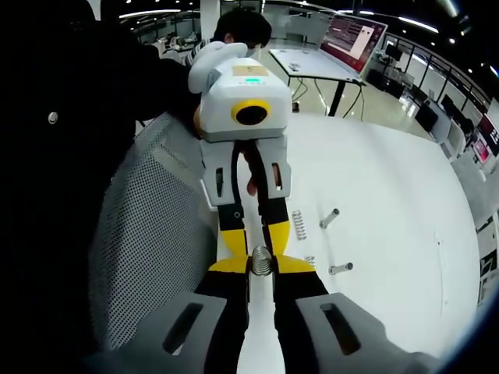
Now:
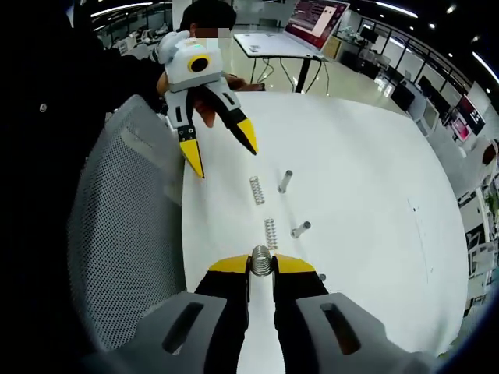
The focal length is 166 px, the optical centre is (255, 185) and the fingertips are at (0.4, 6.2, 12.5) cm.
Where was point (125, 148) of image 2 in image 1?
[156, 169]
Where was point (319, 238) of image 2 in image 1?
[354, 275]
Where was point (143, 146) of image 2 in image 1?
[177, 165]
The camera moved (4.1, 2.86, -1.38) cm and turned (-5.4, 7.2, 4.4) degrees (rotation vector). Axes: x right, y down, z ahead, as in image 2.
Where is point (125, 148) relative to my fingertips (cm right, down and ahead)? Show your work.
Match in image 1: (156, 169)
Lens distortion: too large to triangulate
Depth by eye: about 19.4 cm
Right of the camera: about -20.3 cm
Down from the camera: about -5.8 cm
Offset = (right, down, depth) - fingertips = (-20.3, -5.8, 19.4) - (0.4, 6.2, 12.5) = (-20.7, -12.0, 6.9) cm
Would the fingertips close on that exact spot? no
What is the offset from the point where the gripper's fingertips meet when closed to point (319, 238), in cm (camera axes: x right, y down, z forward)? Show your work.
Match in image 1: (354, 275)
Lens distortion: too large to triangulate
Depth by eye: about 26.7 cm
Right of the camera: about 11.3 cm
Down from the camera: about 9.4 cm
Offset = (right, down, depth) - fingertips = (11.3, 9.4, 26.7) - (0.4, 6.2, 12.5) = (10.9, 3.2, 14.2) cm
Would the fingertips close on that exact spot? no
